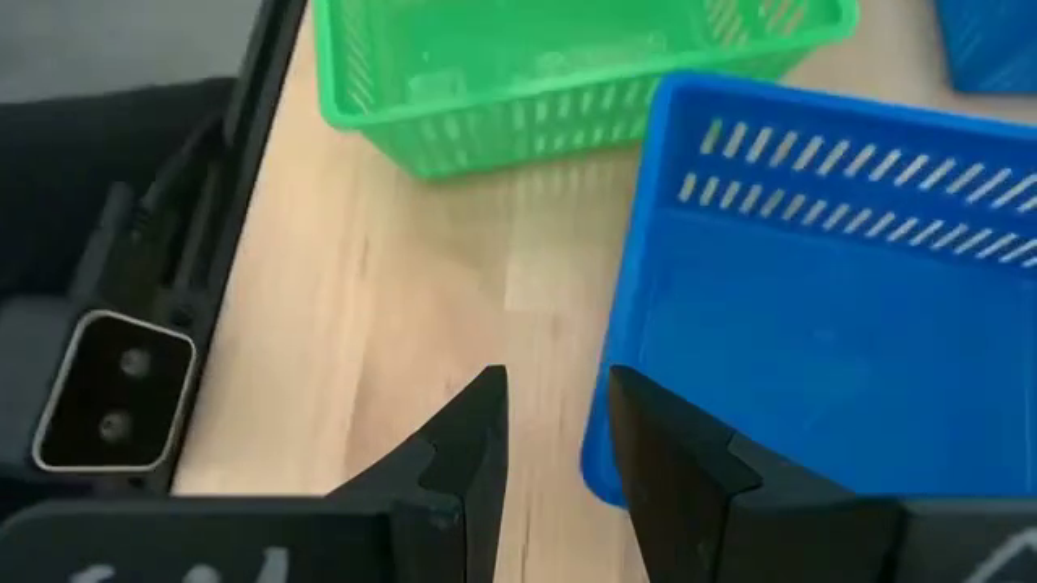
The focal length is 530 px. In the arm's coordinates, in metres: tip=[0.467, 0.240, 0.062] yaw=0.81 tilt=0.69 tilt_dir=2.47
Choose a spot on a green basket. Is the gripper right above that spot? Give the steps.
Green basket: pixel (465, 99)
Spot straight below the gripper: (561, 417)
Gap right in the image: about -0.025 m
Gap up in the image: about 0.080 m
Image right, in the arm's axes = (cos(yaw), sin(yaw)) = (cos(0.81), sin(0.81)) = (0.689, 0.724)
Image up, in the arm's axes = (-sin(yaw), cos(yaw)) = (-0.724, 0.689)
Move = gap right * image right + gap up * image up = -0.025 * (0.689, 0.724) + 0.080 * (-0.724, 0.689) = (-0.075, 0.037) m
Goal = tip + move = (0.467, 0.240) + (-0.075, 0.037) = (0.392, 0.277) m
Length of the move = sqrt((-0.075)^2 + 0.037^2) = 0.084 m
Lined up (within 0.02 m)? 0.084 >= 0.02, so no
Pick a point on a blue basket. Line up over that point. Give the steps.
Blue basket: pixel (827, 305)
Spot straight below the gripper: (561, 417)
Gap right in the image: about 0.091 m
Gap up in the image: about 0.035 m
Image right, in the arm's axes = (cos(yaw), sin(yaw)) = (cos(0.81), sin(0.81)) = (0.689, 0.724)
Image up, in the arm's axes = (-sin(yaw), cos(yaw)) = (-0.724, 0.689)
Move = gap right * image right + gap up * image up = 0.091 * (0.689, 0.724) + 0.035 * (-0.724, 0.689) = (0.037, 0.090) m
Goal = tip + move = (0.467, 0.240) + (0.037, 0.090) = (0.504, 0.330) m
Length of the move = sqrt(0.037^2 + 0.090^2) = 0.097 m
Lined up to begin with (within 0.02 m)? 0.097 >= 0.02, so no
